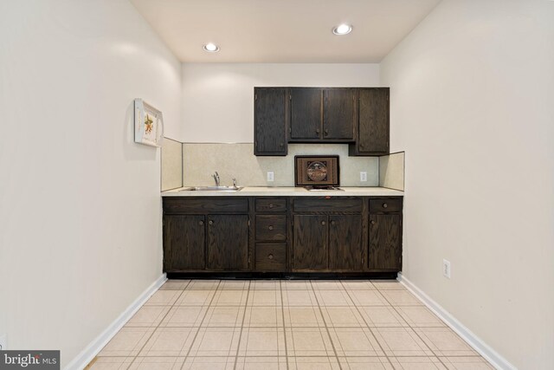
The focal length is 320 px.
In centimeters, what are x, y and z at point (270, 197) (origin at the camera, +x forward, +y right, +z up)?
(312, -6, -12)

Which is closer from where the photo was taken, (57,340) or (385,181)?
(57,340)

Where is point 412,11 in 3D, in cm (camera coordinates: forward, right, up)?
(252, 108, 138)

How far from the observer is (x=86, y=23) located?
1.79 metres

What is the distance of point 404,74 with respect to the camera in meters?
3.05

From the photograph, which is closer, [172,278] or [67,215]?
[67,215]

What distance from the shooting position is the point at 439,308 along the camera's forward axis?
239 cm

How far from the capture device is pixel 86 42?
179 centimetres

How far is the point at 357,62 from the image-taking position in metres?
3.71

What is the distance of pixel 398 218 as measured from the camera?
3131 millimetres

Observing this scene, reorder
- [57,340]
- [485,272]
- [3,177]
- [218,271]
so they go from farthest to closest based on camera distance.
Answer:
[218,271], [485,272], [57,340], [3,177]

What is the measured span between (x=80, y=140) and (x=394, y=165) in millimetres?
2798

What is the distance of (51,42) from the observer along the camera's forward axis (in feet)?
4.94

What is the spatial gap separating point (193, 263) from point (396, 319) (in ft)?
6.16

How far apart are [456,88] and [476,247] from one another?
1.07m

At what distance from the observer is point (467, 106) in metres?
2.06

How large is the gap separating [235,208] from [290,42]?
1709 millimetres

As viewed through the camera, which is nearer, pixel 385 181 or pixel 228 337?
pixel 228 337

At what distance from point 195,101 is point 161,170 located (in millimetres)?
1088

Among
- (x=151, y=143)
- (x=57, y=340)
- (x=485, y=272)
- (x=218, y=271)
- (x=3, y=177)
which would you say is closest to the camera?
(x=3, y=177)

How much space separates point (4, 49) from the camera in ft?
4.10

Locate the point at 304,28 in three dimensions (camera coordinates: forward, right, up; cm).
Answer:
(279, 24, 138)

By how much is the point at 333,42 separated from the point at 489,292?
2465 mm
